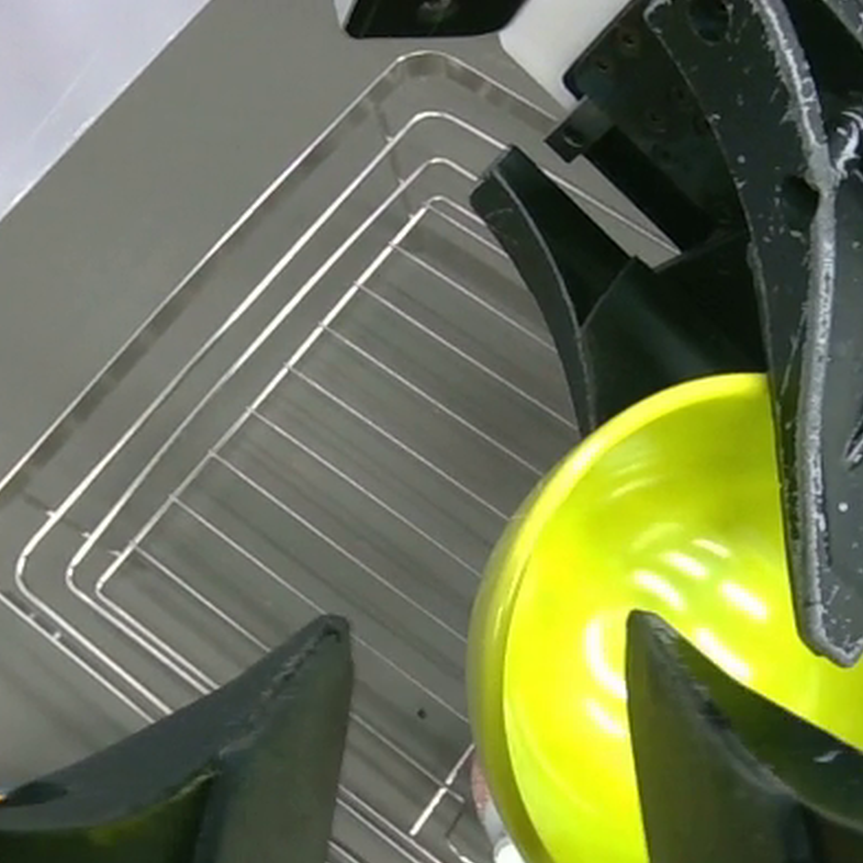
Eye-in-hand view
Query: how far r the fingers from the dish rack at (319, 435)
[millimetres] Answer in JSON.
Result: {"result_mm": 329}
